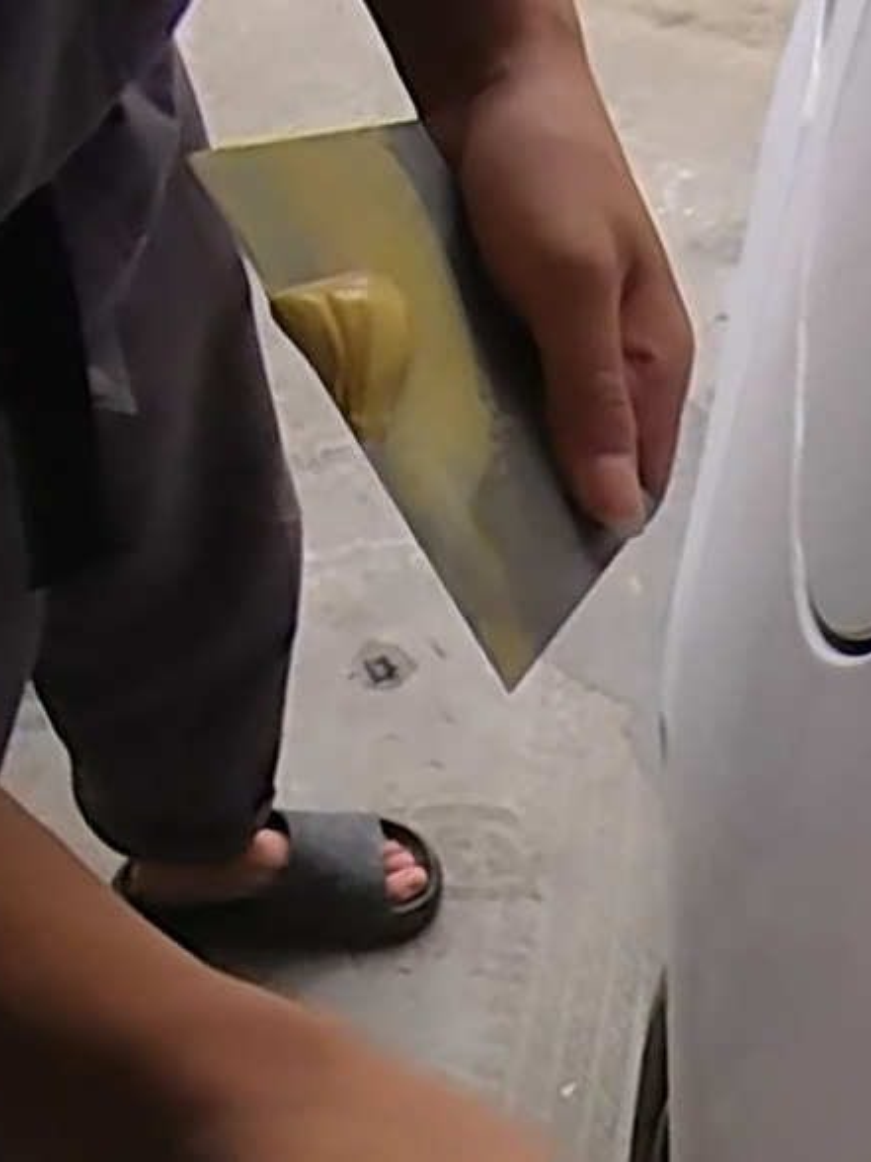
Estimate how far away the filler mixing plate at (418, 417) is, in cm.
32.6
